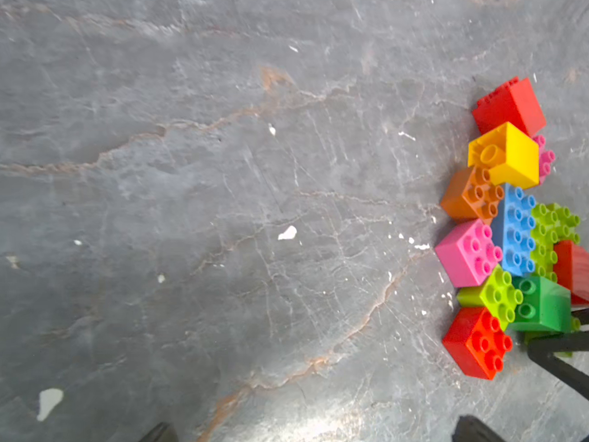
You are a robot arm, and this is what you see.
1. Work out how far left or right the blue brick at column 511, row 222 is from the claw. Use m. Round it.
Right by 0.15 meters
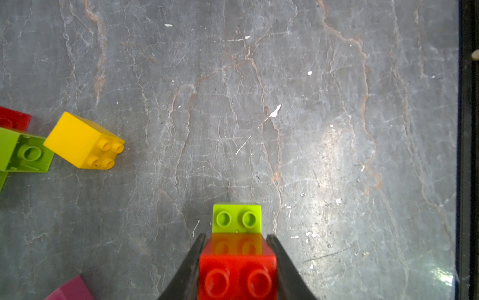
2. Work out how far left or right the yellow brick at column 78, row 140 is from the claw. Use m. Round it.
Left by 0.13 meters
